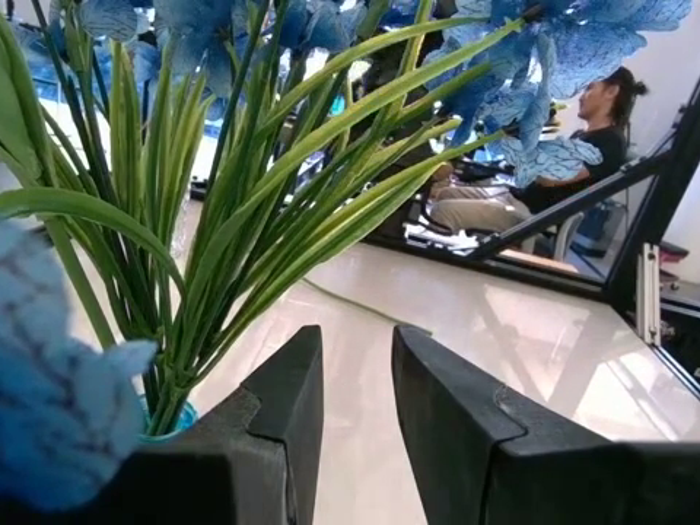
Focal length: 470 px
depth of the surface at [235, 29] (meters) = 0.13
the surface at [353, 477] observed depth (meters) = 0.32
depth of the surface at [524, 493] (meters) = 0.05
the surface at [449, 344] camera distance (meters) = 0.52
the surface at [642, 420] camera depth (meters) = 0.47
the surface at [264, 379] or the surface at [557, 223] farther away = surface at [557, 223]
